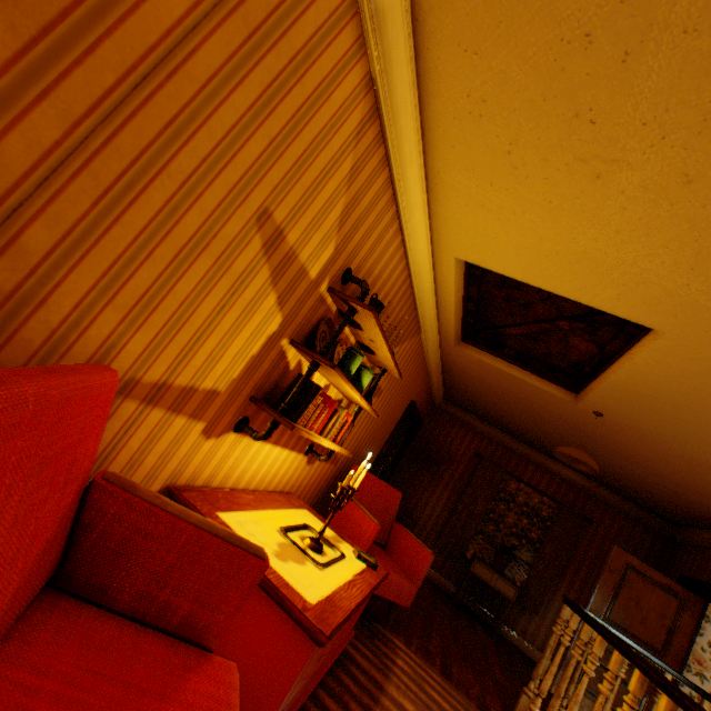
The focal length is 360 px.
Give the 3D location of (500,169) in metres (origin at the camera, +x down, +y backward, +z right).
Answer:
(-1.11, -2.12, 0.86)

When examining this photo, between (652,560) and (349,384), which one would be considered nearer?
(349,384)

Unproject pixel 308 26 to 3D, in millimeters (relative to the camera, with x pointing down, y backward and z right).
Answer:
(-1304, -1407, -187)

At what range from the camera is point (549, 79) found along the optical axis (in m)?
1.59

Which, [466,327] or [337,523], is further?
[466,327]

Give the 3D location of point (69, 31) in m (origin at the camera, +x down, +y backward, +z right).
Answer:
(-0.81, -0.89, -0.72)

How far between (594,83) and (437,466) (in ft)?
23.0

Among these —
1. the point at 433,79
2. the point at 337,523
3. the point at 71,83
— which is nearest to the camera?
the point at 71,83

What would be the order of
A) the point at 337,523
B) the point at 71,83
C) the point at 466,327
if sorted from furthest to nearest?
the point at 466,327 > the point at 337,523 > the point at 71,83

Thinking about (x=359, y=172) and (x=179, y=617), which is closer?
(x=179, y=617)

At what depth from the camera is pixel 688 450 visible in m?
3.70

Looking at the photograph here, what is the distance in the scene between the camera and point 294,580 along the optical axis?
5.92 ft

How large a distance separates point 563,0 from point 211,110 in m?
1.38

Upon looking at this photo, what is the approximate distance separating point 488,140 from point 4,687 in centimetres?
276

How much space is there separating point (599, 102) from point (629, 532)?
7466 mm

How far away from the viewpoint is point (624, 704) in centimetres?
227

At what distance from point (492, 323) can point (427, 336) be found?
2.74 feet

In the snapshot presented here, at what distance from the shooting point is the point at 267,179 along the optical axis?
62.0 inches

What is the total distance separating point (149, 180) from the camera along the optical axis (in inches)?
46.9

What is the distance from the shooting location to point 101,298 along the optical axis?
124 centimetres

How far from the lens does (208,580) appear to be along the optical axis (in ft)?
4.15

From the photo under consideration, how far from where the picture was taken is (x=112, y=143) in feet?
3.50

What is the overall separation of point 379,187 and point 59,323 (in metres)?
1.89
